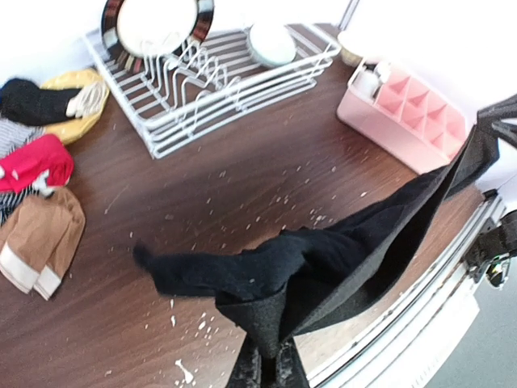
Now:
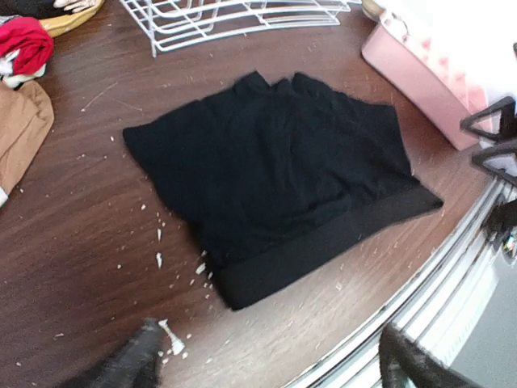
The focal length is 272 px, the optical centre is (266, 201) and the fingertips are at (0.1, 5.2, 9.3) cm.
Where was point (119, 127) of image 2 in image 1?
[135, 224]
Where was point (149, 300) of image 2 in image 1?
[168, 347]
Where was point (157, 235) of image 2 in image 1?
[170, 304]
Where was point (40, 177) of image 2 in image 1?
[83, 265]
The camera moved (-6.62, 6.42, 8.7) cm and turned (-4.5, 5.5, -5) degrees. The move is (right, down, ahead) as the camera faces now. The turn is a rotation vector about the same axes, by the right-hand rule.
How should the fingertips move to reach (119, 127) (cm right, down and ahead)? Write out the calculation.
In image 1: (135, 224)
Lens distortion: too large to triangulate
Estimated depth ≈ 24.5 cm
Right of the camera ≈ -15.1 cm
Down from the camera ≈ -7.6 cm
From the fingertips = (right, down, depth) - fingertips = (-15.1, -7.6, 24.5) - (0.1, 5.2, 9.3) = (-15.2, -12.8, 15.2) cm
Between the fingers? no
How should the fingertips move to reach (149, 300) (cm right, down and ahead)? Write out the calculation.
In image 1: (168, 347)
Lens distortion: too large to triangulate
Estimated depth ≈ 20.5 cm
Right of the camera ≈ -9.8 cm
Down from the camera ≈ 8.3 cm
From the fingertips = (right, down, depth) - fingertips = (-9.8, 8.3, 20.5) - (0.1, 5.2, 9.3) = (-9.9, 3.1, 11.2) cm
Between the fingers? no
